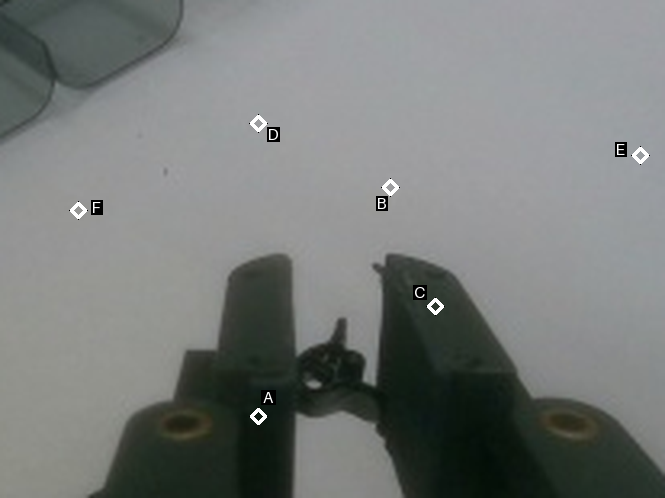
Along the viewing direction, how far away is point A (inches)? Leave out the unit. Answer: 3
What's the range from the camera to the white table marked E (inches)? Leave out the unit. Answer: 9
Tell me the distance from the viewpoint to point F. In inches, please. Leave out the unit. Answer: 9
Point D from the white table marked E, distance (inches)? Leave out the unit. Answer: 5
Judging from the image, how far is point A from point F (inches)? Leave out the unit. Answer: 7
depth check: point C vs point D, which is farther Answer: point D
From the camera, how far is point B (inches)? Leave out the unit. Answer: 9
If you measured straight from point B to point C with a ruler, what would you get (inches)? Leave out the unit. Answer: 6
